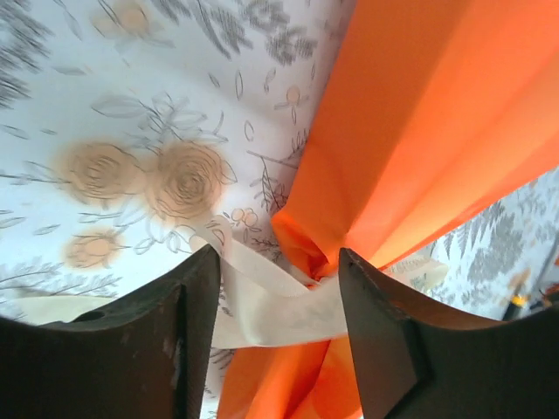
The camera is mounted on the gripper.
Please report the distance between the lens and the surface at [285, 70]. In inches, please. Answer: 7.4in
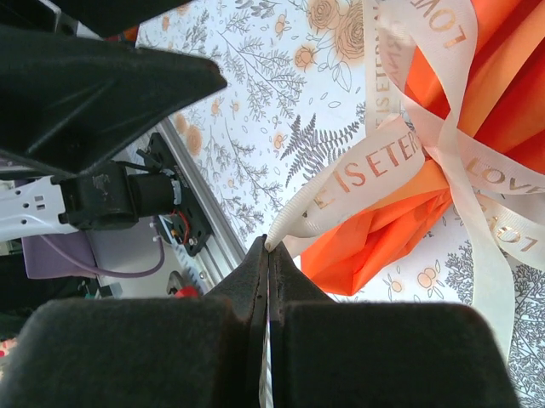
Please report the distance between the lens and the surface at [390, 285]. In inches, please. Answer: 10.5in
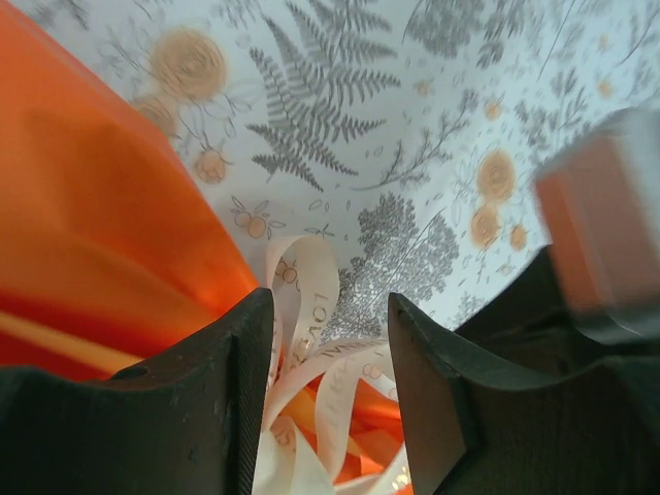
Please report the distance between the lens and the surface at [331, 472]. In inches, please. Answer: 6.9in
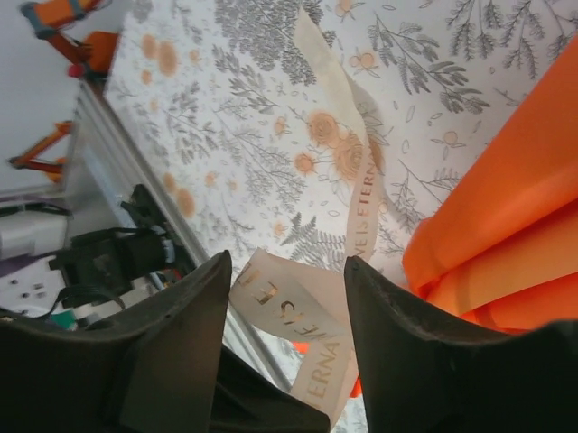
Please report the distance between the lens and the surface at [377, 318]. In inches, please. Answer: 3.7in
